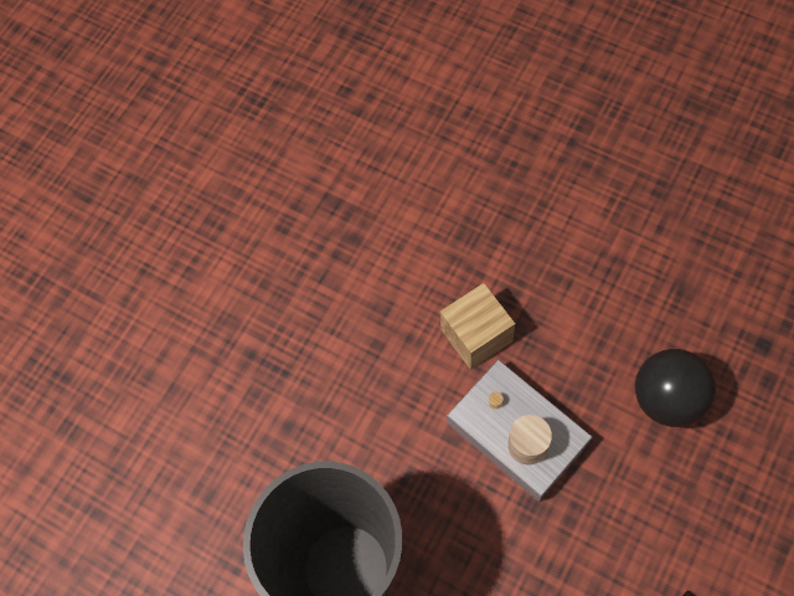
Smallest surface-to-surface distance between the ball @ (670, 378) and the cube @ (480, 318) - 7 centimetres
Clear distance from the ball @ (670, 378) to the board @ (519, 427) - 3 centimetres
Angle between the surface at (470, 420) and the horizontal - 0 degrees
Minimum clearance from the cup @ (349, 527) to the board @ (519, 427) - 7 centimetres
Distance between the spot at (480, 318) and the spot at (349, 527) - 13 centimetres
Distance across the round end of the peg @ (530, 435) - 2 centimetres
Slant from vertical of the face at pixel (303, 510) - 6 degrees
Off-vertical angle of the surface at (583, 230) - 90 degrees
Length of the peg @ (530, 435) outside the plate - 2 centimetres
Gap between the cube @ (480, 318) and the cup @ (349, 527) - 10 centimetres
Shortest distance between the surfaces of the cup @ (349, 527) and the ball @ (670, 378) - 15 centimetres
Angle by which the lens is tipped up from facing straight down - 22 degrees
